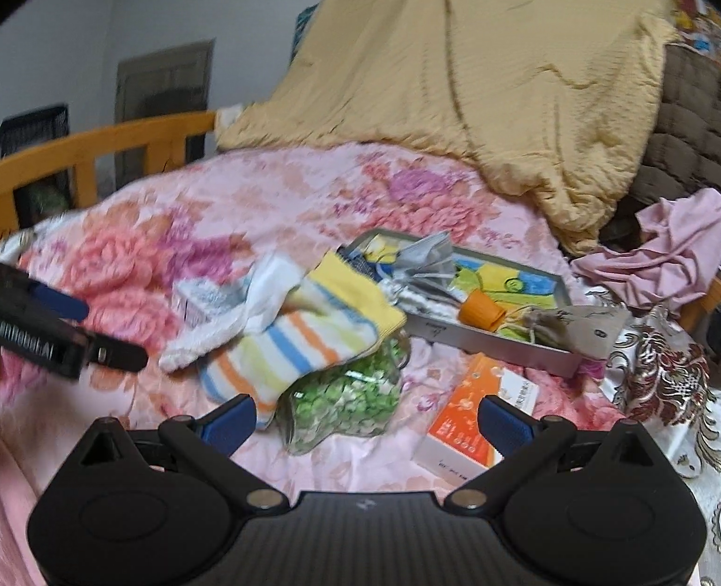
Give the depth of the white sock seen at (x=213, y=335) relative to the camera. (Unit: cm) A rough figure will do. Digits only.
27

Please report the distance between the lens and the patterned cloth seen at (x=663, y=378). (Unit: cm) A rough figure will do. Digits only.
27

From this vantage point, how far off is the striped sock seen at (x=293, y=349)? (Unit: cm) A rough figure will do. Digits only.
26

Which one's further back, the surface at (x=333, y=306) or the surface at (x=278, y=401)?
surface at (x=333, y=306)

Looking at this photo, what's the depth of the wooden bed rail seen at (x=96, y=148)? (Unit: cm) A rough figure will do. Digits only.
49

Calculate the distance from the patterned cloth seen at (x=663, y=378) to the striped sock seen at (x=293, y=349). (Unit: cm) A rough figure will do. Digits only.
40

